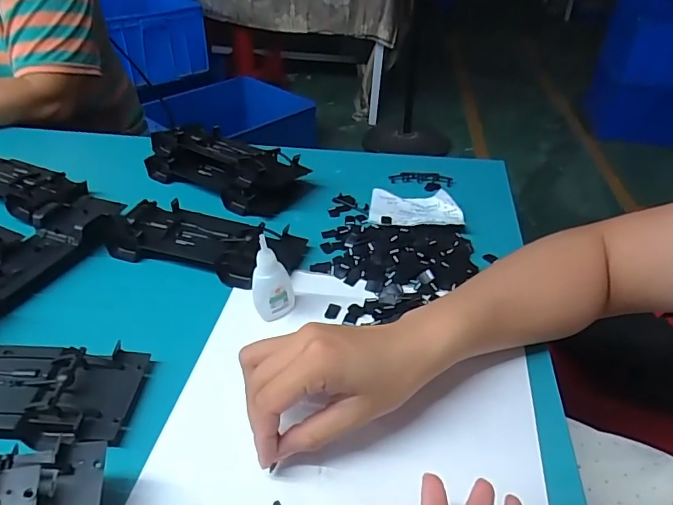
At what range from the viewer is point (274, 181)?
1.686 ft

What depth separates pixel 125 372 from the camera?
0.354 metres

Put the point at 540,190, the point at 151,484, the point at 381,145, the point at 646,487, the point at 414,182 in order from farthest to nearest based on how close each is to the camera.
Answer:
the point at 381,145 > the point at 540,190 > the point at 414,182 > the point at 646,487 > the point at 151,484

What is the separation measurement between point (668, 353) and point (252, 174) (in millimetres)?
587

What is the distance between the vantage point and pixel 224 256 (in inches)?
17.54

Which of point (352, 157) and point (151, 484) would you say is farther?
point (352, 157)

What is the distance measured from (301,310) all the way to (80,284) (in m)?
0.222

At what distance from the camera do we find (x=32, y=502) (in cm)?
23.1

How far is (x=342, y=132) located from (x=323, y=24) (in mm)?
554

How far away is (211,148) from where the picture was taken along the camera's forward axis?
1.843ft

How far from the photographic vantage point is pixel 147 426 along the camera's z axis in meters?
0.342

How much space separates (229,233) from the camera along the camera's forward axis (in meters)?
0.474

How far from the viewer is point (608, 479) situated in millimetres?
386

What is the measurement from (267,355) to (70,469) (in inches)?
4.84

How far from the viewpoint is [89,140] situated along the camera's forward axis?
27.37 inches

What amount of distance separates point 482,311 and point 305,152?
1.214 ft

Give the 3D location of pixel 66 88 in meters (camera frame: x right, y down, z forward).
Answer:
(-0.421, -0.255, 0.736)

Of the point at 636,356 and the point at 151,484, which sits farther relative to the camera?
the point at 636,356

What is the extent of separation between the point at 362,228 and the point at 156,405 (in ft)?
0.834

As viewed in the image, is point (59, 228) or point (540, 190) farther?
point (540, 190)

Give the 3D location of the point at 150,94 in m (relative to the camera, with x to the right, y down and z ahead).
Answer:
(-0.791, -0.673, 2.010)

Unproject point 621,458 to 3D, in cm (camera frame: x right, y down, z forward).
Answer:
(24.7, 17.8, 40.8)

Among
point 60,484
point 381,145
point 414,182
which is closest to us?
point 60,484
